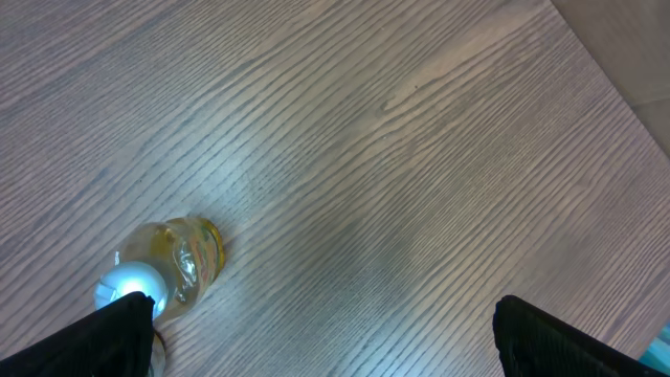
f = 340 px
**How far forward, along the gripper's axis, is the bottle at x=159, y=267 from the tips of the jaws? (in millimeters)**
69 millimeters from the fingertips.

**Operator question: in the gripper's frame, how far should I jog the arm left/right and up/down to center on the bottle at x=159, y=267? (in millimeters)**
Go 89 millimeters to the left and 39 millimeters down.

